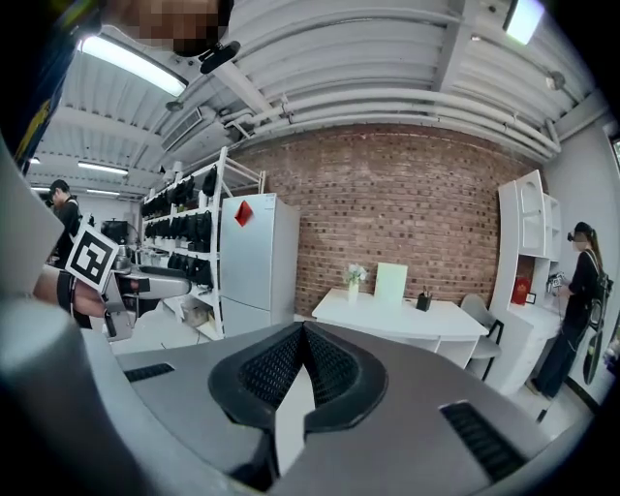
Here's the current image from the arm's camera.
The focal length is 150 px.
Query: Tell me how far into the scene the spot at column 212, row 167 sits, measured from the camera.
Result: The depth of the spot at column 212, row 167 is 1.03 m.
Query: Tell me the distance between the camera and the spot at column 171, row 253.
Result: The distance between the lens and the spot at column 171, row 253 is 1.42 m.
Query: Depth of the spot at column 375, row 123 from the viewer?
Result: Along the camera's viewing axis, the spot at column 375, row 123 is 1.20 m out.
Query: Calculate the distance from the spot at column 259, row 133 to the spot at column 212, row 167.
Result: The vector from the spot at column 259, row 133 to the spot at column 212, row 167 has a length of 0.81 m.
Query: Say whether the spot at column 275, row 169 sits closer to the lens than the spot at column 443, row 274 does.
Result: no
Query: Now find how far the spot at column 171, row 253 is from the spot at column 443, row 274.
Result: A straight line from the spot at column 443, row 274 to the spot at column 171, row 253 would be 2.99 m long.
Query: Tell me how far into the scene the spot at column 323, row 205 sits, measured from the camera.
Result: The distance from the camera to the spot at column 323, row 205 comes out to 1.45 m.
